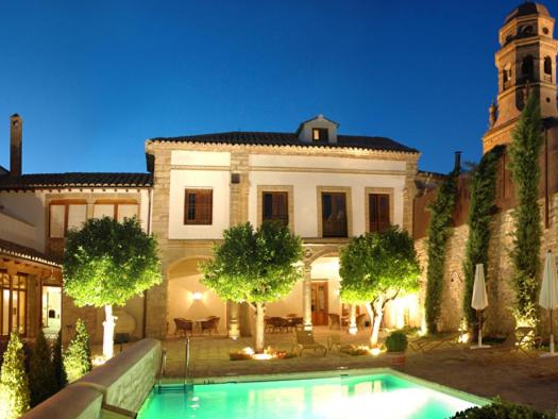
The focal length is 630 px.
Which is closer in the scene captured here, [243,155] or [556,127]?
[556,127]

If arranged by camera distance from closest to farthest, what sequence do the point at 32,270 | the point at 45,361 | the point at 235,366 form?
the point at 45,361 → the point at 235,366 → the point at 32,270

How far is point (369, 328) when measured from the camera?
24167 millimetres

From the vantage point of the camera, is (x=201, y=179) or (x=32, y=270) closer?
(x=32, y=270)

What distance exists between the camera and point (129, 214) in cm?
2138

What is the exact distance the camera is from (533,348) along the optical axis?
13905 mm

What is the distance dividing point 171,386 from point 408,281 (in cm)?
711

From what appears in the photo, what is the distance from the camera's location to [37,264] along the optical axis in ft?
53.9

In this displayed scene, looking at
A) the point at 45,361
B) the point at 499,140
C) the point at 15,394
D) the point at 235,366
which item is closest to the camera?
the point at 15,394

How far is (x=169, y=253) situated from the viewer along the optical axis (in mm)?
21146

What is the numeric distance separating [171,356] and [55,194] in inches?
330

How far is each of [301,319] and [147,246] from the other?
8.22m

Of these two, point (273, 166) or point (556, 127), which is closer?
point (556, 127)

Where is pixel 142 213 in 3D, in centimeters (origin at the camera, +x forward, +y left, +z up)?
(2143, 465, -13)

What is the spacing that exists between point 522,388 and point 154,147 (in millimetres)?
15075

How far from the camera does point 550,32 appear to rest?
26.4 meters

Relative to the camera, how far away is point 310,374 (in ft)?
41.3

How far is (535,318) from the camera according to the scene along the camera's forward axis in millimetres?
14279

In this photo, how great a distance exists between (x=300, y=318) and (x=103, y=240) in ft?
30.1

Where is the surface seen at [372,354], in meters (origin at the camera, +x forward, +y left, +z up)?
(15.18, -2.25, -3.50)

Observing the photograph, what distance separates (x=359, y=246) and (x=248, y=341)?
548 cm

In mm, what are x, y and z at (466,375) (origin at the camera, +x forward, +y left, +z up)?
(11431, -3389, -3015)

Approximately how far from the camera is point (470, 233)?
55.2 feet
